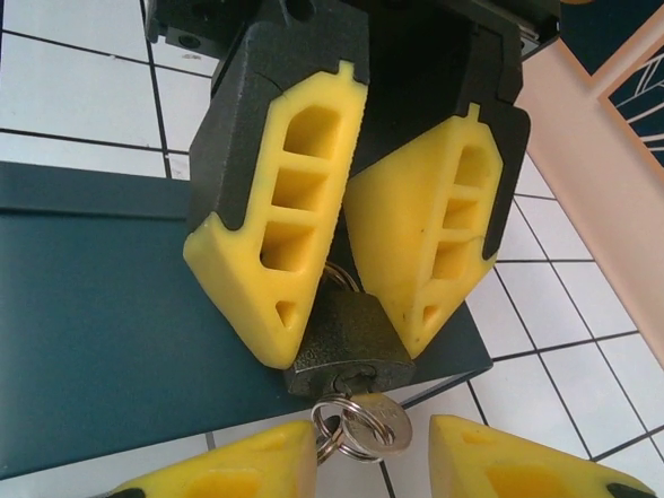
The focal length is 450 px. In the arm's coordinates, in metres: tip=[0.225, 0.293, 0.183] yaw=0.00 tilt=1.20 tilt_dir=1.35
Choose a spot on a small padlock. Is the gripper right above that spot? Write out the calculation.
Small padlock: at (352, 352)
Where the gripper would land: (354, 450)
Error right in the image ≈ -0.003 m
Error up in the image ≈ 0.021 m
Image right, in the arm's axes = (cos(yaw), sin(yaw)) = (cos(0.00), sin(0.00)) = (1.000, 0.000)
Image up, in the arm's axes = (-sin(yaw), cos(yaw)) = (0.000, 1.000)
Move = error right × image right + error up × image up = -0.003 × (1.000, 0.000) + 0.021 × (0.000, 1.000) = (-0.003, 0.021) m
Target = tip + move = (0.225, 0.293) + (-0.003, 0.021) = (0.222, 0.314) m
Distance to move = √((-0.003)² + 0.021²) = 0.021 m
Lined up (within 0.02 m)? 0.021 ≥ 0.02, so no
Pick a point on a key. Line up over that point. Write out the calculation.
Key: at (359, 435)
Where the gripper would land: (354, 450)
Error right in the image ≈ 0.002 m
Error up in the image ≈ 0.004 m
Image right, in the arm's axes = (cos(yaw), sin(yaw)) = (cos(0.00), sin(0.00)) = (1.000, 0.000)
Image up, in the arm's axes = (-sin(yaw), cos(yaw)) = (0.000, 1.000)
Move = error right × image right + error up × image up = 0.002 × (1.000, 0.000) + 0.004 × (0.000, 1.000) = (0.002, 0.004) m
Target = tip + move = (0.225, 0.293) + (0.002, 0.004) = (0.227, 0.297) m
Distance to move = √(0.002² + 0.004²) = 0.004 m
Lined up before the move (within 0.02 m)? 0.004 < 0.02, so yes
